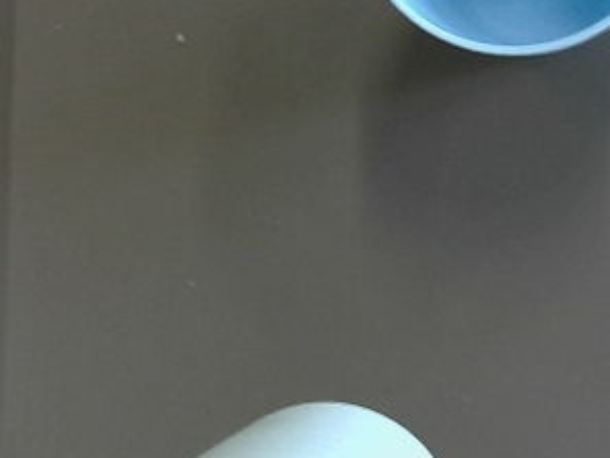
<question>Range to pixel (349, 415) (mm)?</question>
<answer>About 227 mm from the camera.</answer>
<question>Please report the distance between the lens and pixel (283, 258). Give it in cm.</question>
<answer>Close to 31.2 cm.</answer>
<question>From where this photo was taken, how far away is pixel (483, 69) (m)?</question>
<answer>About 0.290 m from the camera.</answer>
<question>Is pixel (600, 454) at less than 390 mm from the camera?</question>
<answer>Yep.</answer>
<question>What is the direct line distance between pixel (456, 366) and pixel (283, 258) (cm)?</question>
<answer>Straight line: 6.5 cm.</answer>
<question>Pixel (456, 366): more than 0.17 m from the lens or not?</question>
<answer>Yep.</answer>
